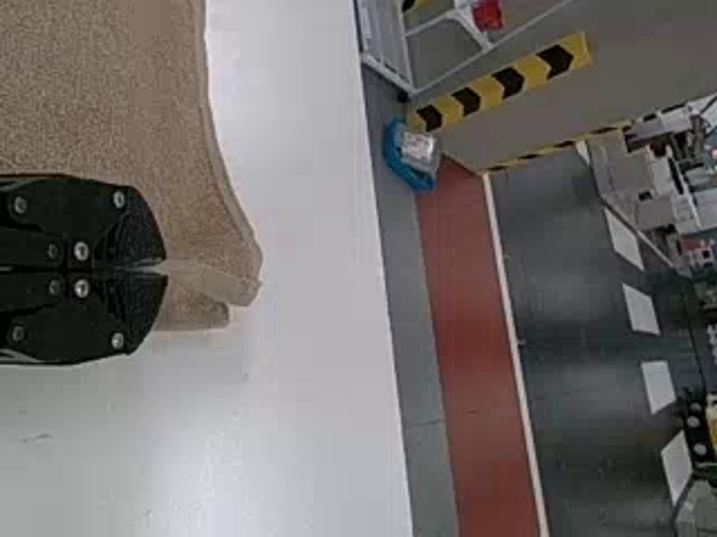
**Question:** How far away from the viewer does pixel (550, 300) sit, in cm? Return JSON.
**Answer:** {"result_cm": 355.9}

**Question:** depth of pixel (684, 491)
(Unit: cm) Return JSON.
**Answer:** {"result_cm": 616.0}

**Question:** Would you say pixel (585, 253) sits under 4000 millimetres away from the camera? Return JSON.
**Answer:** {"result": false}

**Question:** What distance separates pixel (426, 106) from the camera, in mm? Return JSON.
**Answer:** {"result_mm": 2267}

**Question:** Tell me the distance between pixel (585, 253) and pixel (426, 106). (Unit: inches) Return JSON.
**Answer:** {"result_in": 127.0}

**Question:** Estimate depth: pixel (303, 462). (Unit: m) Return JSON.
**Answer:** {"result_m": 0.306}

